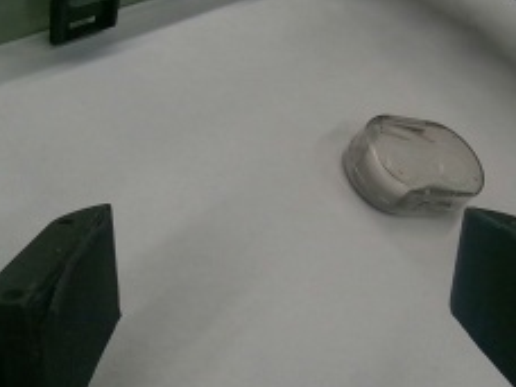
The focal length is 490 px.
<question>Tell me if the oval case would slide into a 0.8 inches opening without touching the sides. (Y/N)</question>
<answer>N.</answer>
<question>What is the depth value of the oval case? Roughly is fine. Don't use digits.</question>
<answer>Eight inches.</answer>
